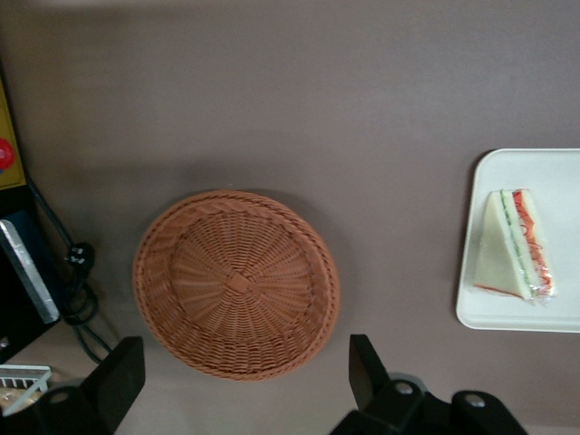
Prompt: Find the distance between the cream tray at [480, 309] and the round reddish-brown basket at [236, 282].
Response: 0.369 m

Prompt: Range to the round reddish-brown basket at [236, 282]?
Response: 0.531 m

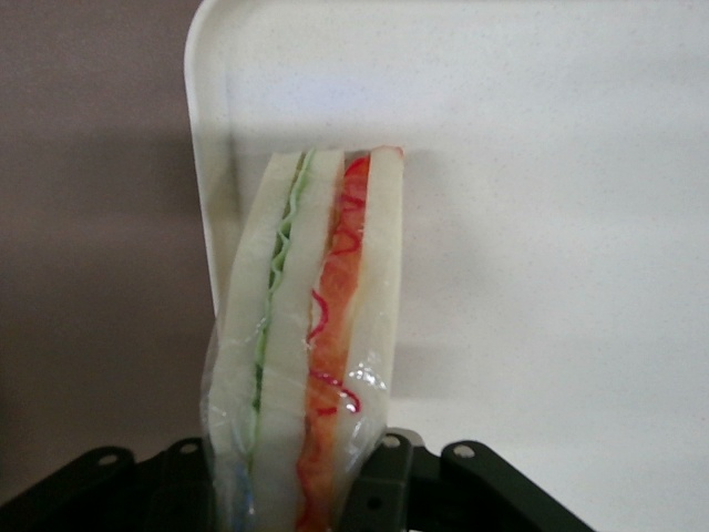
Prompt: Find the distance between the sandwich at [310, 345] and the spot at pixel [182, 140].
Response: 0.111 m

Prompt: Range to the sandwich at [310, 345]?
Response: 0.106 m

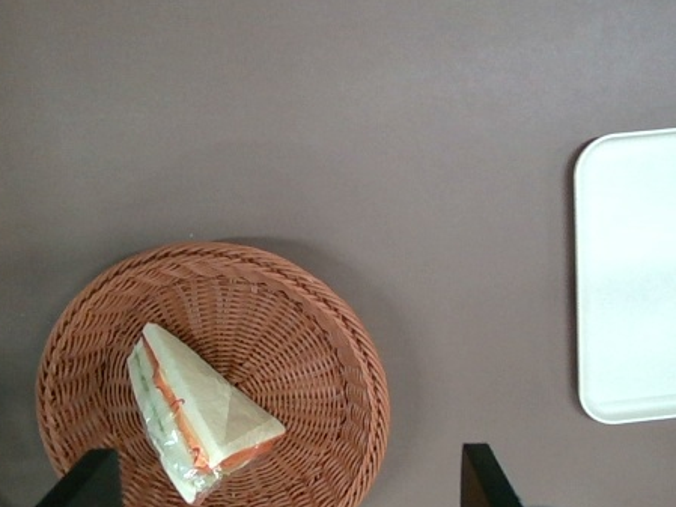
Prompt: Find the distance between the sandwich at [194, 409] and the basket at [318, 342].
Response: 0.123 m

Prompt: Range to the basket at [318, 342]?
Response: 0.515 m

